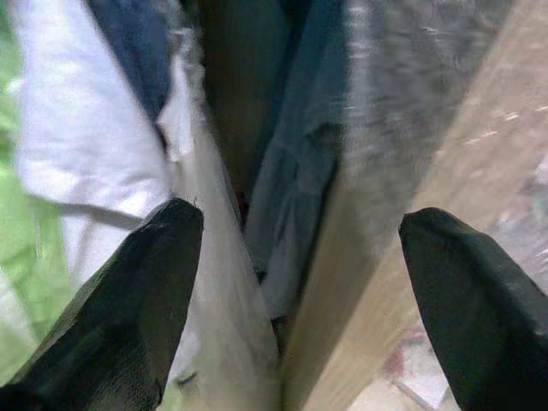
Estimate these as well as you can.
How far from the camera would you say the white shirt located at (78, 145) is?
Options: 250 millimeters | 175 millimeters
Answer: 250 millimeters
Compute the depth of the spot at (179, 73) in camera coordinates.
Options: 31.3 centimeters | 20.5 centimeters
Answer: 31.3 centimeters
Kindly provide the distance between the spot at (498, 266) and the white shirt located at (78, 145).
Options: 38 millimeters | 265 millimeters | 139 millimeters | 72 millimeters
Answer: 265 millimeters
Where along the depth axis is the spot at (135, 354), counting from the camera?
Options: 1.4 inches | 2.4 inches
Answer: 2.4 inches
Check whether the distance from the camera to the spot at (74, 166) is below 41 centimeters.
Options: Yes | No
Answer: Yes
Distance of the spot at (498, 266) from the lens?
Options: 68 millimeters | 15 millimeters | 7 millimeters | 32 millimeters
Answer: 68 millimeters
